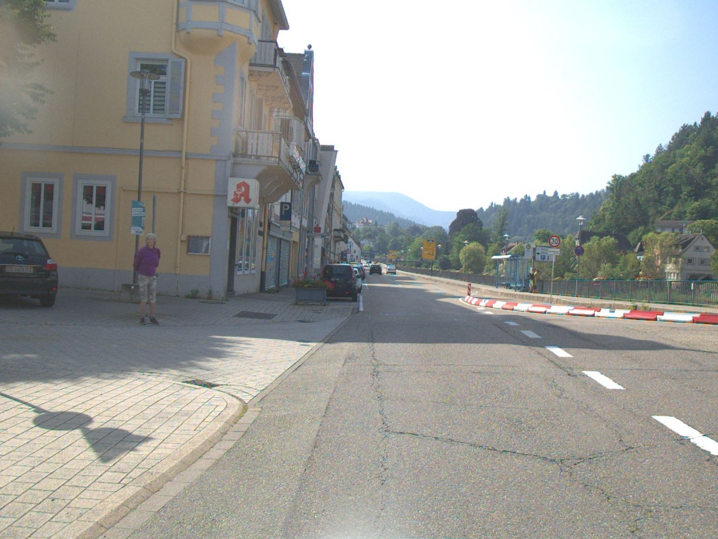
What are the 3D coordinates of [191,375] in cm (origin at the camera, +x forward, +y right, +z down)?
(988, -219, 131)

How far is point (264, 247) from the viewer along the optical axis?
101ft

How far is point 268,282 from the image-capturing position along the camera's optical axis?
32.0 metres

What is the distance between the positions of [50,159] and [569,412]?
19.6m

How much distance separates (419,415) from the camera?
728 centimetres

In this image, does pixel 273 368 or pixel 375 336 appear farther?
pixel 375 336

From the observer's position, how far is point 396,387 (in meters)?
8.92

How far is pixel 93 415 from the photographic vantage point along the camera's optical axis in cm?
698

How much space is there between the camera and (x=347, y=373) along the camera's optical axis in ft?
33.0

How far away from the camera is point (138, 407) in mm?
7429

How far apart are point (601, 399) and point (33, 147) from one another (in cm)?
1976

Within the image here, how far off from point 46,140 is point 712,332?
19.0 meters

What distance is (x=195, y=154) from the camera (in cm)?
2231

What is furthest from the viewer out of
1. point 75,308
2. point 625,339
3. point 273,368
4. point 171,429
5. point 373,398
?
point 75,308

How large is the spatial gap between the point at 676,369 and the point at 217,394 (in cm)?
650

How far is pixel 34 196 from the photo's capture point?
23.2 metres

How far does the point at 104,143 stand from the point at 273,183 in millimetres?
6650

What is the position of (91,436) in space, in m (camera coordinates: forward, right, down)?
(6.24, -2.19, 1.30)

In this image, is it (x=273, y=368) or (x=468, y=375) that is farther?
(x=273, y=368)

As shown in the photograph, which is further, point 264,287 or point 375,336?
point 264,287

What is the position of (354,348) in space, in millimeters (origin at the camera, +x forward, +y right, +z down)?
(12819, -80, 1282)

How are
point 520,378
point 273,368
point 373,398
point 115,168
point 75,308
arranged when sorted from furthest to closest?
point 115,168
point 75,308
point 273,368
point 520,378
point 373,398

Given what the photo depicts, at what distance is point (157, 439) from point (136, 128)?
17.9 m
